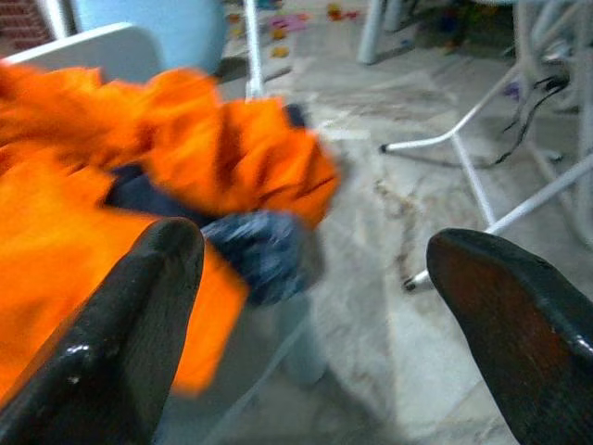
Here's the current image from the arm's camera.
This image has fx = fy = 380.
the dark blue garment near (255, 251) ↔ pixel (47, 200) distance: 12.2 cm.
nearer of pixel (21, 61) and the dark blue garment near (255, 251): The dark blue garment near (255, 251).
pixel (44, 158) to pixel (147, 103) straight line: 7.8 cm.
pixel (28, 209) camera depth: 20.9 cm.
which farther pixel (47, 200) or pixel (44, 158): Pixel (44, 158).
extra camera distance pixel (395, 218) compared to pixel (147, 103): 83.9 cm.
